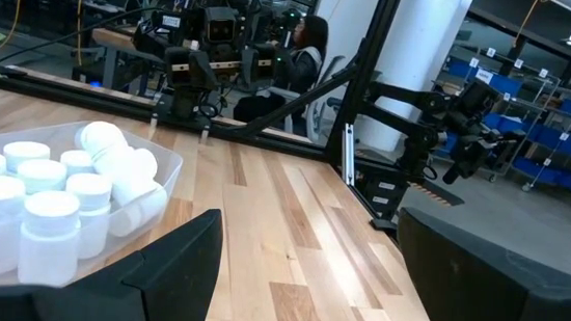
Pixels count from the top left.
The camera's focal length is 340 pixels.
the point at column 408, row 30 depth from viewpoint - 344.6 centimetres.
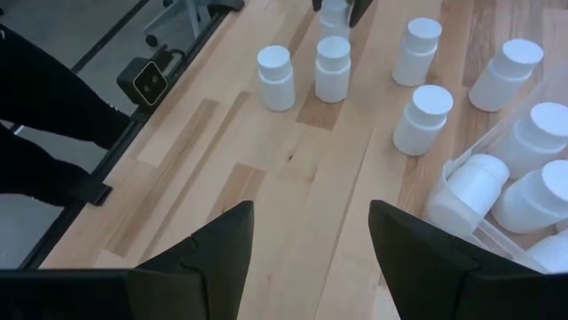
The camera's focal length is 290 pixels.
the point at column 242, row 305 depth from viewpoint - 25.5 centimetres.
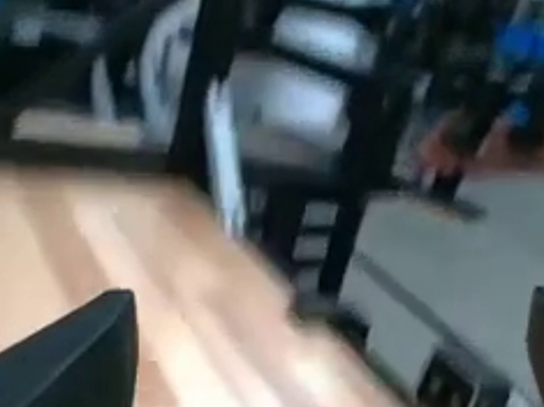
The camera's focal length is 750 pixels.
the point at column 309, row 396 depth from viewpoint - 46.7 centimetres.
